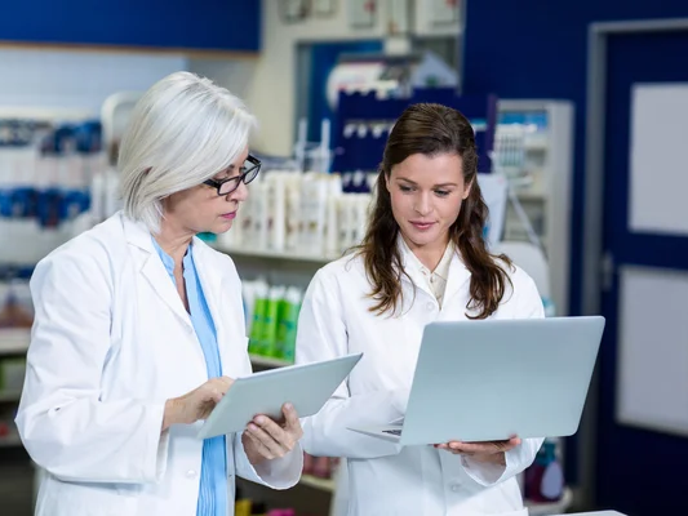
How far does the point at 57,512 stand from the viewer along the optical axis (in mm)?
2384

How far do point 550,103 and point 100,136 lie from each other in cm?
325

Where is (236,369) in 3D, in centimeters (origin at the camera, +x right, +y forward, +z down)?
(-21, 254, 22)

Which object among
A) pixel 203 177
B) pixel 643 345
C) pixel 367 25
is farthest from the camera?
pixel 367 25

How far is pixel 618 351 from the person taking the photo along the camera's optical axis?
21.2 feet

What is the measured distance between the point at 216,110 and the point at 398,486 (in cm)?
91

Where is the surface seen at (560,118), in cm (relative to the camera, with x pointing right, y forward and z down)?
(111, 649, -72)

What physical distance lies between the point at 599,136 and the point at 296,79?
2748 millimetres

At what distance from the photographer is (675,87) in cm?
617

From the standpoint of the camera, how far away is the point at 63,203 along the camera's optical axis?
822 cm

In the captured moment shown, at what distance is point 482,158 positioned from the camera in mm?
4351

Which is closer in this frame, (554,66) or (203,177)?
(203,177)

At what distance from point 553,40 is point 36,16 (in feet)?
10.9

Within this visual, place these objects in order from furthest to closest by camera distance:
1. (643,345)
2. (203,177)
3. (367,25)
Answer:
(367,25), (643,345), (203,177)

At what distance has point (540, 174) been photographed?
21.3ft

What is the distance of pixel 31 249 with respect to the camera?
8222mm

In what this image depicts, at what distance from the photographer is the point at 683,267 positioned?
6201 millimetres

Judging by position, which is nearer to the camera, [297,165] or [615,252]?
[297,165]

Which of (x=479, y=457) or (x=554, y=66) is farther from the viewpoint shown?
(x=554, y=66)

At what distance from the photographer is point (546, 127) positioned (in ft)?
21.2

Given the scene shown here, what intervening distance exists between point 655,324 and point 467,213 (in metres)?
3.71

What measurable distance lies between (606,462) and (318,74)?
11.2 feet

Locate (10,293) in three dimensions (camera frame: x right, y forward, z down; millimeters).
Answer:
(-1927, 7335, 205)
